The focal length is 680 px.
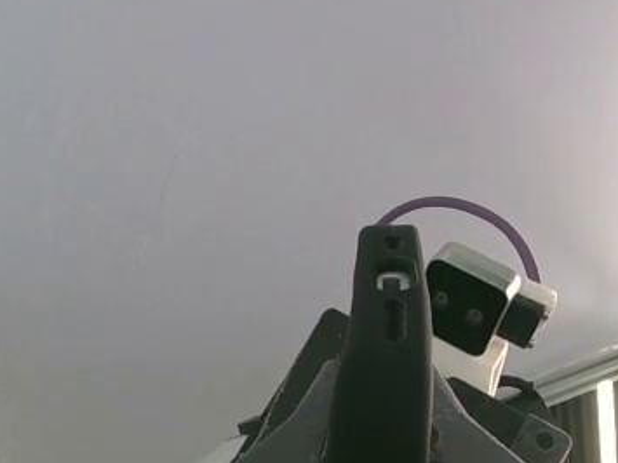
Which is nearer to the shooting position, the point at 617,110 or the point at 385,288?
the point at 385,288

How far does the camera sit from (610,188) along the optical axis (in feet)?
2.898

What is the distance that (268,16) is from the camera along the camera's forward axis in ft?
2.380

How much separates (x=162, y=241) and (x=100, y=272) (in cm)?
7.4

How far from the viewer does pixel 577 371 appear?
0.950m

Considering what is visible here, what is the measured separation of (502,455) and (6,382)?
2.592ft

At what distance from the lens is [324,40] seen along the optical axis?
0.745m

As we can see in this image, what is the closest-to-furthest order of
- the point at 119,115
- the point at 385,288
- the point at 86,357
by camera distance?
the point at 385,288
the point at 119,115
the point at 86,357

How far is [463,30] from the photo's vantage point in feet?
2.539

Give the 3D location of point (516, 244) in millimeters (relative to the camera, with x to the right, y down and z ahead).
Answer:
(271, 17, 868)

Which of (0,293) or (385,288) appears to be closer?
(385,288)

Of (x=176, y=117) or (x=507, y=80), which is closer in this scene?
(x=176, y=117)

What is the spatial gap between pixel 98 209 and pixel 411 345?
26.85 inches

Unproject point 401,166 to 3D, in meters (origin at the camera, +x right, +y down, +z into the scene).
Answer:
(0.110, -0.076, 0.805)

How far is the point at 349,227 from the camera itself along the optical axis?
0.814 metres

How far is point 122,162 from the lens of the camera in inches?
29.00

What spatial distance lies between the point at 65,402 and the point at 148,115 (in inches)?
13.50

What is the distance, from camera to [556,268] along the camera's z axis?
90.1 cm

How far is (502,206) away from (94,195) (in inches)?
18.90

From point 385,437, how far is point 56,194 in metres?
0.694

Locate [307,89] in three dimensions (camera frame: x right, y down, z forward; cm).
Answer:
(0.0, -15.2, 75.5)

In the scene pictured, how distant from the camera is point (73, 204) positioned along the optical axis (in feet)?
2.419

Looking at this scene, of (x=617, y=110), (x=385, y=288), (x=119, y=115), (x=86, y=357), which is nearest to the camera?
(x=385, y=288)
